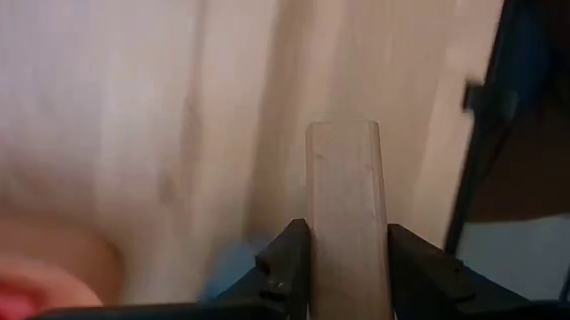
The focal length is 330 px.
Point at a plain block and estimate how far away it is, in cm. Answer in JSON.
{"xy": [344, 242], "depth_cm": 9.5}
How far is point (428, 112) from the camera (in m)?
0.269
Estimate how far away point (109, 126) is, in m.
0.194
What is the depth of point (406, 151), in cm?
27.0
